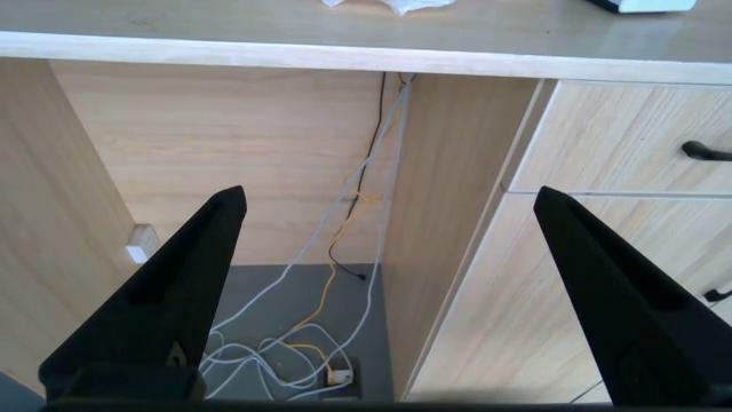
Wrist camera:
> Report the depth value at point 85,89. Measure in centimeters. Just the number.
78.7
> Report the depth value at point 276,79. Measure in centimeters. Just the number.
79.4
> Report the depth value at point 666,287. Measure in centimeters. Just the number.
8.4
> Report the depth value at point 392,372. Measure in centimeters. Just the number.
102.3
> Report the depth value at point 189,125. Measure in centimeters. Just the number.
86.6
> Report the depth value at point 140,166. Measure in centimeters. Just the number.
94.3
